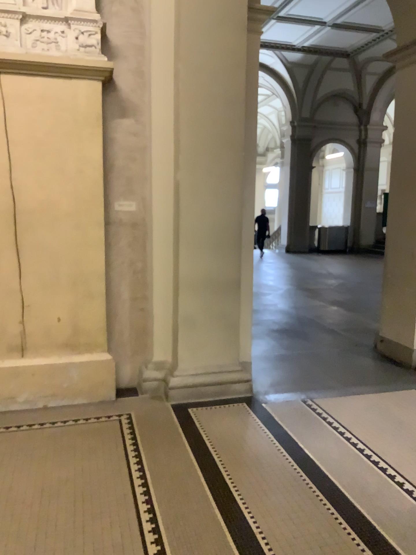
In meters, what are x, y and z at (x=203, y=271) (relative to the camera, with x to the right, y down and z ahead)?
(-0.03, 0.00, 3.83)

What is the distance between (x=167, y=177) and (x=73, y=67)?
1.06 metres

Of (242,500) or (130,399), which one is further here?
(130,399)

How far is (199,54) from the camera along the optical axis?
358 centimetres

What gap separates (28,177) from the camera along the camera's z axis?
11.5 ft

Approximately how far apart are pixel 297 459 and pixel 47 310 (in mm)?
2141

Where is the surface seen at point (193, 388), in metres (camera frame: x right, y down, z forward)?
(-0.12, 0.97, 3.89)

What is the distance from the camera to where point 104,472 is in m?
2.79

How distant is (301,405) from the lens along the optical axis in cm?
379

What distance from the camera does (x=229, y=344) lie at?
4.08m

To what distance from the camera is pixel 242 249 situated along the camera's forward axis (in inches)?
162

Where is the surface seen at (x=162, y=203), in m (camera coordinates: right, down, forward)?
(-0.37, -0.55, 3.84)

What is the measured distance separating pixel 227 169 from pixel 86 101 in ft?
3.96

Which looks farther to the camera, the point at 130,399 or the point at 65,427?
the point at 130,399

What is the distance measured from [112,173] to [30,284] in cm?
111

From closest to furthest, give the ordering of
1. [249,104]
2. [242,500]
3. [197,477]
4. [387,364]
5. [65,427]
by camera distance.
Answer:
[242,500], [197,477], [65,427], [249,104], [387,364]

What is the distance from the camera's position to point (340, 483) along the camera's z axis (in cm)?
270

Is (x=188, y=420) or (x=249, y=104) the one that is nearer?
(x=188, y=420)

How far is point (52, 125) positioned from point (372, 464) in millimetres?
3209

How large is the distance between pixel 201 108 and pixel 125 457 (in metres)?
2.58

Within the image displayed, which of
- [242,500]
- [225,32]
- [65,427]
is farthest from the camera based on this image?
[225,32]

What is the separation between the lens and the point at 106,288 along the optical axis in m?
4.03

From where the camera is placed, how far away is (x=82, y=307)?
12.2 feet
